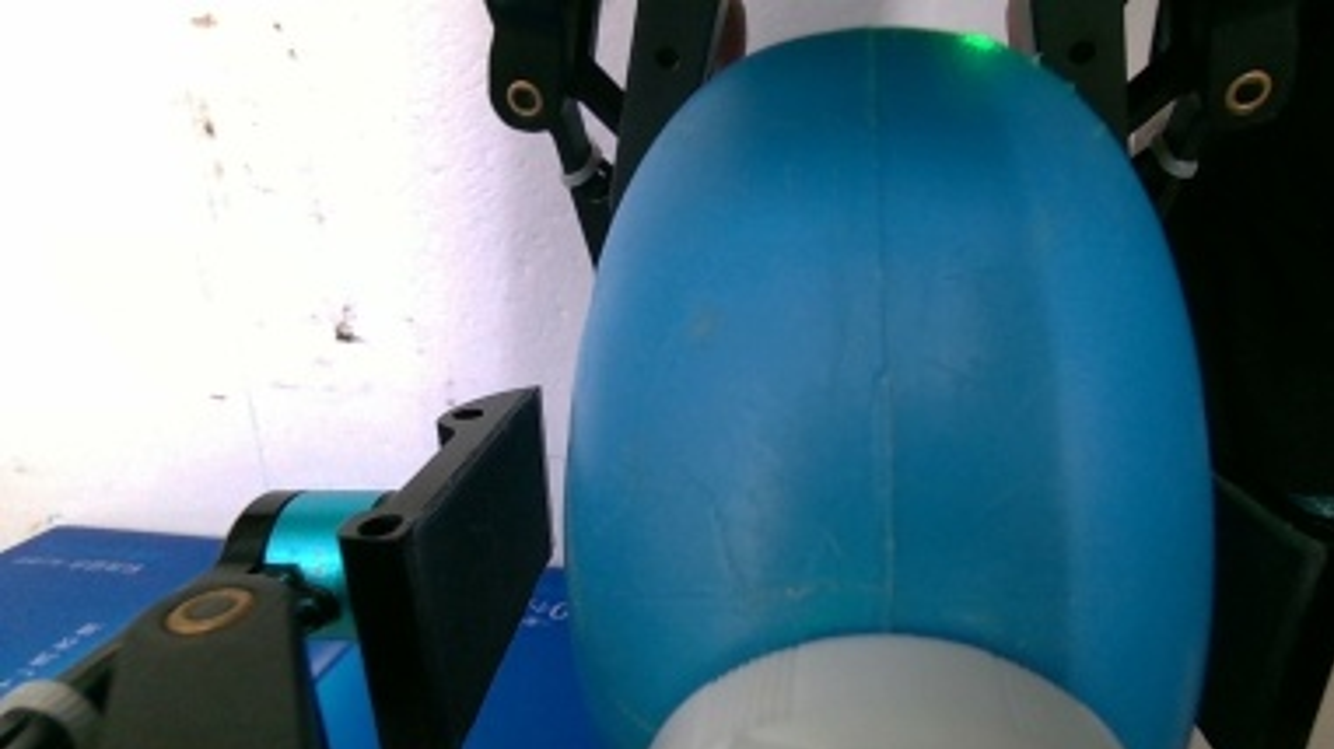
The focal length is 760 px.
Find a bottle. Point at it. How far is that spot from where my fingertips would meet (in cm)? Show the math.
Where the fingertips would meet: pixel (807, 470), depth ≈ 11.4 cm
Bottle: pixel (887, 456), depth ≈ 5.5 cm
Forward = object depth − fingertip depth = 5.5 − 11.4 = -5.9 cm
Right of the fingertips ≈ 0.1 cm
Down from the fingertips ≈ -0.5 cm
Straight-line distance = √(forward² + right² + down²) = √((-5.9)² + 0.1² + (-0.5)²) = 5.9 cm
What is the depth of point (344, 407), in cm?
27.5
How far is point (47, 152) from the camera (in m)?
0.251
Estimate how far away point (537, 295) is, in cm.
25.8
